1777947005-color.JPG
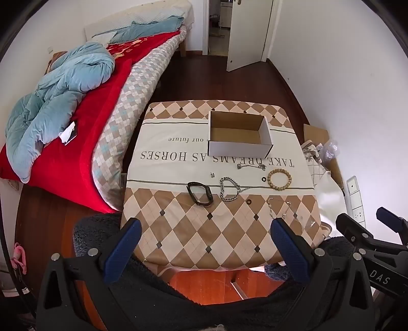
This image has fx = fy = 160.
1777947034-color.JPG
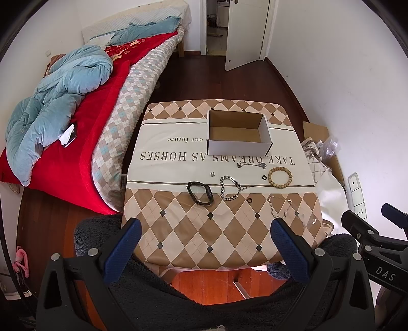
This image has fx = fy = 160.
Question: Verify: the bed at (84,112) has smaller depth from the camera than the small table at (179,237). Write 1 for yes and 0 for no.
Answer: 0

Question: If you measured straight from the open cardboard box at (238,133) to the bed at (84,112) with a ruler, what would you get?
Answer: approx 66.0 cm

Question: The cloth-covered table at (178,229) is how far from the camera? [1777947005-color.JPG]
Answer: I'd estimate 36.2 cm.

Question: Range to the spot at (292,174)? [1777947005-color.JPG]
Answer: Around 43.8 cm.

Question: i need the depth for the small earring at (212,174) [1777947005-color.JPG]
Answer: Its depth is about 42.6 cm.

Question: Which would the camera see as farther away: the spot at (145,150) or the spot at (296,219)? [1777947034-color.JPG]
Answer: I think the spot at (145,150).

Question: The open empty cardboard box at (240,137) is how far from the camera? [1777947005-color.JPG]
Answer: The depth is 49.1 cm.

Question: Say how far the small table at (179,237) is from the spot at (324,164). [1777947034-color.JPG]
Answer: About 98.5 cm, straight-line.

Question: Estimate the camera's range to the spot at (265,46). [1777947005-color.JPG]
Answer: It's about 153.7 cm away.

